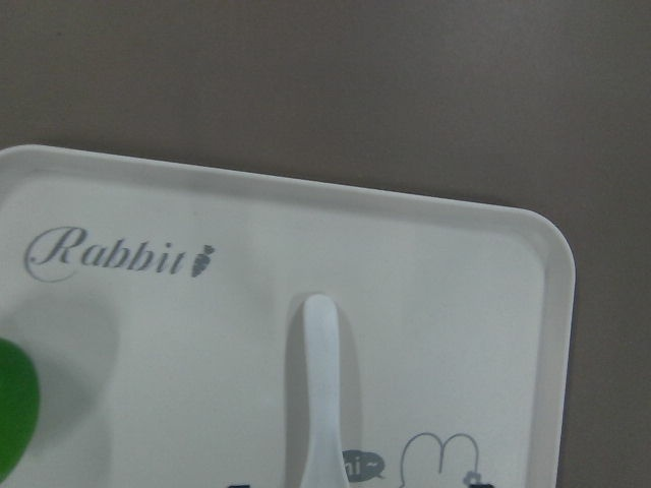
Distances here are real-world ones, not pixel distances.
How far are point (67, 338) and point (566, 83) from each other?
290mm

What's the z-distance of point (53, 228) from the camera?
237mm

Tell me how far it is between point (628, 366) and point (53, 228).
309mm

Determine the distance from point (326, 388) to point (155, 44).
192mm

Estimate the distance from the camera to point (628, 366).
278mm

Tell me the depth offset from point (23, 167) to point (566, 83).
44mm

Camera-to-point (326, 388) range?
251mm

